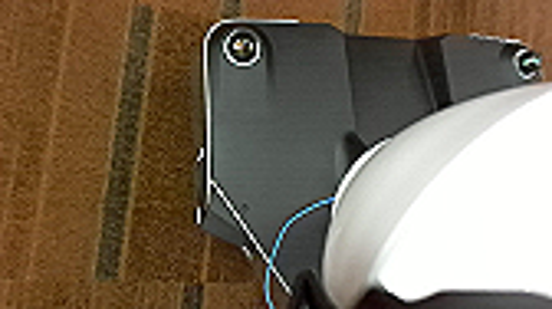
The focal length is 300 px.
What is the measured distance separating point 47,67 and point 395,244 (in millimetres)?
773

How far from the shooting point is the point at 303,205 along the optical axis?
0.42 m

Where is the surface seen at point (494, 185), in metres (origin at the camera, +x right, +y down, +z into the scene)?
(0.075, 0.011, 0.102)

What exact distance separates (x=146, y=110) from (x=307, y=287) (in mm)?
650

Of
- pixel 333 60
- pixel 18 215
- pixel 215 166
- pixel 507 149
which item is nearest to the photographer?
pixel 507 149

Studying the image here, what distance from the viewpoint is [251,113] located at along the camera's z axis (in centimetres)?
43.4

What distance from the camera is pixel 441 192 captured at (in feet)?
0.34

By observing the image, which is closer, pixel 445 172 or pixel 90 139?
pixel 445 172

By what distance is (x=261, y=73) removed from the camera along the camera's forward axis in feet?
1.46

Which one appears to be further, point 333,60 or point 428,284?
point 333,60

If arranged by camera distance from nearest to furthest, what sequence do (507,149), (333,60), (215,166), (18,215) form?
1. (507,149)
2. (215,166)
3. (333,60)
4. (18,215)

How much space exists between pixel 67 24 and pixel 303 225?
657mm

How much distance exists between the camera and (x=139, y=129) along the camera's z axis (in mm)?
661

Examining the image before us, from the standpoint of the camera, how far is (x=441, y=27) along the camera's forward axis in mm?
873

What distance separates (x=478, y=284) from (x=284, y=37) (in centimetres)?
42.6

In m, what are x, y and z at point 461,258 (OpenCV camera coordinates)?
(0.063, 0.035, 0.102)

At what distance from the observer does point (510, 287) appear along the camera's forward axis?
0.342 ft

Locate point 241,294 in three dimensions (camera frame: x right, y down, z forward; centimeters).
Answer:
(-8.2, 33.2, 70.8)

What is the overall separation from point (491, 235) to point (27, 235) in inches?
30.78

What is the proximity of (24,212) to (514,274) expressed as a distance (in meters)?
0.78

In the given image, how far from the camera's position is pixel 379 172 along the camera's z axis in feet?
0.43

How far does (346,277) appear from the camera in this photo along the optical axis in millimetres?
119
